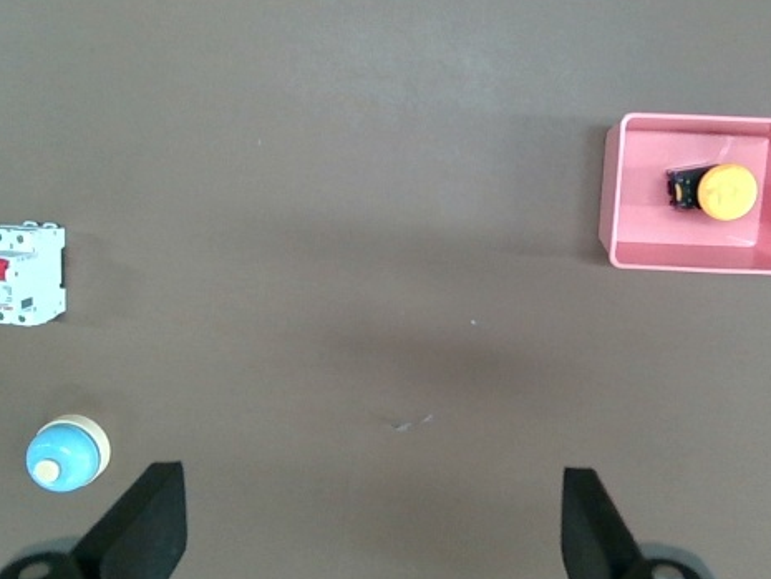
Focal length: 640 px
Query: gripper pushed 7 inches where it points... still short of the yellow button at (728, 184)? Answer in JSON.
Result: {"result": true}
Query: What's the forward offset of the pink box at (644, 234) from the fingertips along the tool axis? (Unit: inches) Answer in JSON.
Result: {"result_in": 14.2}
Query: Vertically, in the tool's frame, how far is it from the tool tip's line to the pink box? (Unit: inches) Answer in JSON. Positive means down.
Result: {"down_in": -1.2}
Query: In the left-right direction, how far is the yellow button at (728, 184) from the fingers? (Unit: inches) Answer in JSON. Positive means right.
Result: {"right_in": 8.7}
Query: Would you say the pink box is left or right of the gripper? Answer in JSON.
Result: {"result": "right"}
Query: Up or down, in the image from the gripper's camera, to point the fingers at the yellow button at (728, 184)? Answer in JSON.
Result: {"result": "up"}
